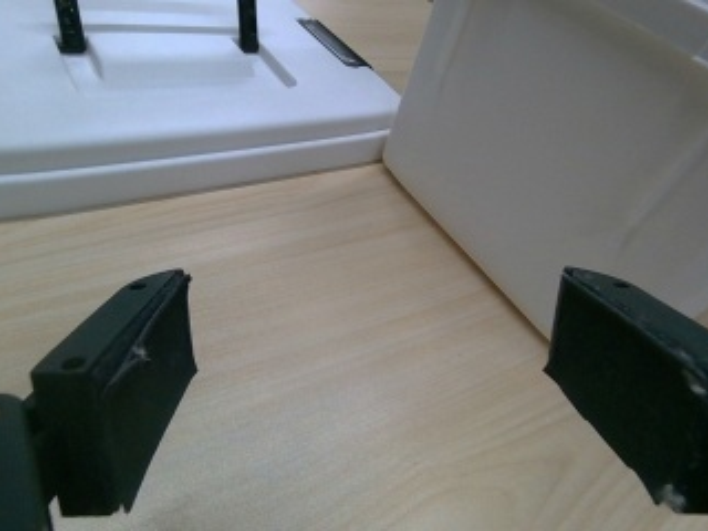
What depth would a depth sensor at the camera report for the spot at (636, 487) in centimeters? Round it.
Roughly 20 cm
The spot at (430, 164) or the spot at (113, 98): which one is nearer the camera?
The spot at (113, 98)
Of the spot at (527, 450) and the spot at (319, 195), which has the smaller depth?
The spot at (527, 450)
What distance is the spot at (5, 60) from the camera at in centimeters? Round it.
Roughly 22 cm
Need depth of the spot at (503, 282) from the camera. Measure in centimeters. Round it.
Roughly 24 cm
